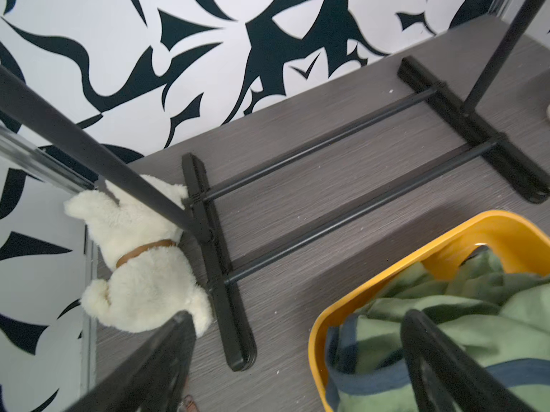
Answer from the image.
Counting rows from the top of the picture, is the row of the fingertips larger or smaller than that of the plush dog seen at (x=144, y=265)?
larger
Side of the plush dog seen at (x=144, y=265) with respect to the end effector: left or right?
left
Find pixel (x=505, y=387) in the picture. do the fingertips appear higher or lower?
higher
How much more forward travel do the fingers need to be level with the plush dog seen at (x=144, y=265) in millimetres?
203
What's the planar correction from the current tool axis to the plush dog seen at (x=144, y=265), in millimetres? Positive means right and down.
(-217, 163)
